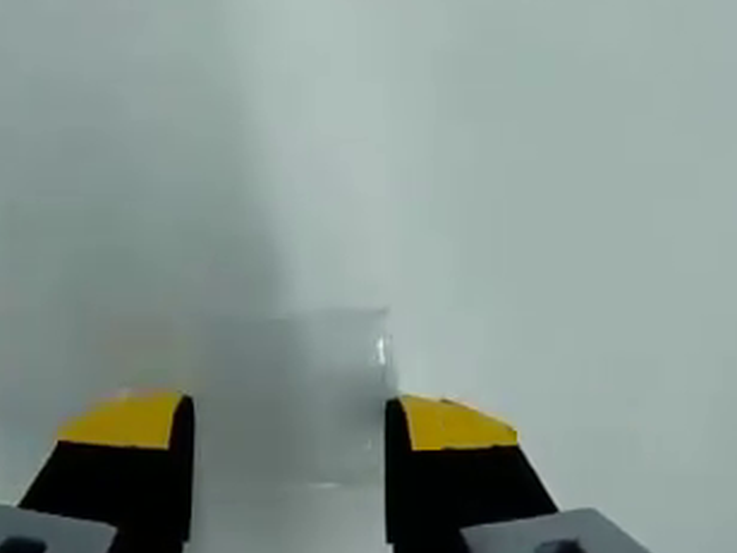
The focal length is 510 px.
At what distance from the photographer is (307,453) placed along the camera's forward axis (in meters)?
0.131

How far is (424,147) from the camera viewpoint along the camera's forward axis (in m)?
0.139

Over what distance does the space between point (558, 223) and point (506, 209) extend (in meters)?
0.019

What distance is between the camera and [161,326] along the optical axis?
0.405ft

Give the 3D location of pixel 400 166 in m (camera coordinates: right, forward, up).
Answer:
(0.009, 0.137, 0.030)

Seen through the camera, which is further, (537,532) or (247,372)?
(247,372)

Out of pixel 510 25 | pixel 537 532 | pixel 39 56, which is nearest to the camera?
pixel 537 532

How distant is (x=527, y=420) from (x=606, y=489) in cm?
4.8

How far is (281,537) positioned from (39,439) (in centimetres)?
7.2

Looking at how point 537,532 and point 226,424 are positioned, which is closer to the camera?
point 537,532

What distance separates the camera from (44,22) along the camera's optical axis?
0.379ft

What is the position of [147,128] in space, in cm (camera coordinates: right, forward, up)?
(-5.9, 12.3, 3.9)

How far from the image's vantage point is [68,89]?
118mm

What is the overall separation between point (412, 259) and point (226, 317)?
0.169 ft

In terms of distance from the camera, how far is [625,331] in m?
0.152

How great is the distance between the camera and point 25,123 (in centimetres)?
11.5

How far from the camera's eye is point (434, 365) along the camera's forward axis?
5.43 inches

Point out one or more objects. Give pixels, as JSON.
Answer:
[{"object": "faint clear sheet", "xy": [314, 391]}]
